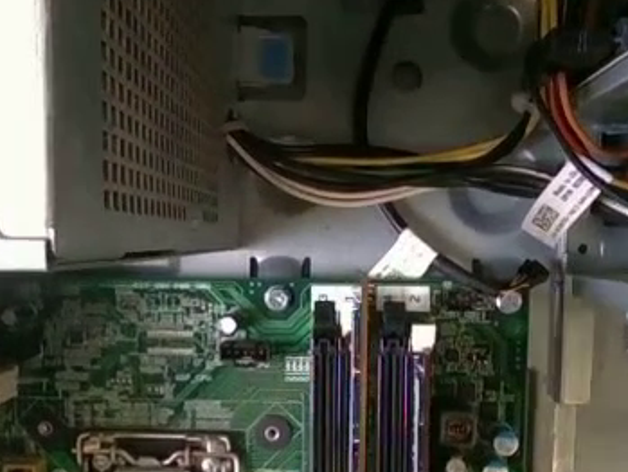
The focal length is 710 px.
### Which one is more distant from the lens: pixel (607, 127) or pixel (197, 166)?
Pixel (607, 127)

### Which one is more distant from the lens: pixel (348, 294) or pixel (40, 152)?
Pixel (348, 294)

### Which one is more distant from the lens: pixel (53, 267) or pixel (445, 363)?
Pixel (445, 363)

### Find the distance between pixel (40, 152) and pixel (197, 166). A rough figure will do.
Approx. 9 centimeters

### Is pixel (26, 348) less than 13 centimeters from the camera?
No

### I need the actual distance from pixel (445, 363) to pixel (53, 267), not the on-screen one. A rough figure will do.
Approx. 16 centimeters

